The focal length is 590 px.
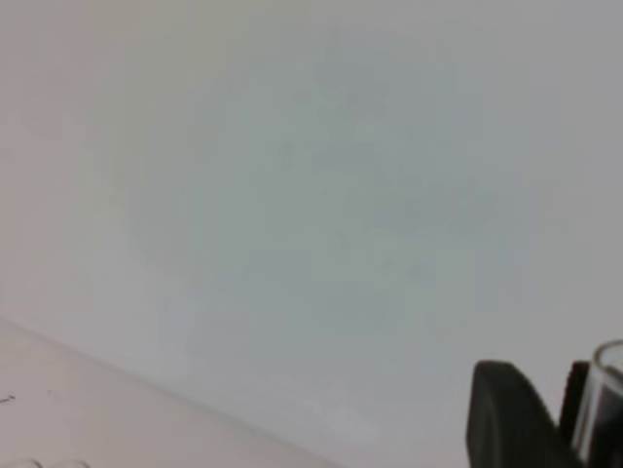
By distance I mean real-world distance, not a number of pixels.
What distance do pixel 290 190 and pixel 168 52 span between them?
4.21 inches

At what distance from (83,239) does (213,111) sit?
154 millimetres

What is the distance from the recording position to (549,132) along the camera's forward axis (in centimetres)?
28.0

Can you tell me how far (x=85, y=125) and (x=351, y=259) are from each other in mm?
200

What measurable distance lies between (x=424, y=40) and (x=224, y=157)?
13.3 cm

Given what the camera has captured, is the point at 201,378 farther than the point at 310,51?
Yes

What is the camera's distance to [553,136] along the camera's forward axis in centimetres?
27.9

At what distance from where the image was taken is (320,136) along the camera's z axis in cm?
31.9

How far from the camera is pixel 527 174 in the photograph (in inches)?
11.31

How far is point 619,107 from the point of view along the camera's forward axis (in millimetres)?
264

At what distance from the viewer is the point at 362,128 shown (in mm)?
307

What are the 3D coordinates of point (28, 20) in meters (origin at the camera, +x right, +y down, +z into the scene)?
(-0.176, -0.149, 0.386)

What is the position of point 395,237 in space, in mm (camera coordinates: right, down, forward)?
(52, -8, 325)

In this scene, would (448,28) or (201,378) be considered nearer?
(448,28)

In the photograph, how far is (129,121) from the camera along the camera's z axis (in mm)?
376

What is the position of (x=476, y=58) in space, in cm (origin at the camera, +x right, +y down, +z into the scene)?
(8.2, -9.0, 27.9)

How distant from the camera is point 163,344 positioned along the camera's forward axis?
0.429m

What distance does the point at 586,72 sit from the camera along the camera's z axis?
10.48 inches

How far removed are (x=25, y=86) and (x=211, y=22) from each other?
15.9 centimetres

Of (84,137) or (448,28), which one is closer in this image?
(448,28)

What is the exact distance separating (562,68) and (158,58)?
0.719 ft
